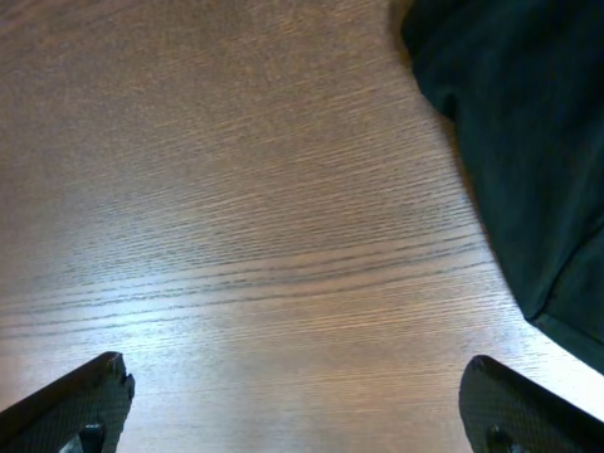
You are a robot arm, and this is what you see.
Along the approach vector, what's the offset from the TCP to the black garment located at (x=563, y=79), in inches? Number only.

3.6

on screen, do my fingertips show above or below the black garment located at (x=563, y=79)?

below

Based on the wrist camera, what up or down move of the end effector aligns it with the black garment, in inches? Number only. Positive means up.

2.3

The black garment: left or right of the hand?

right

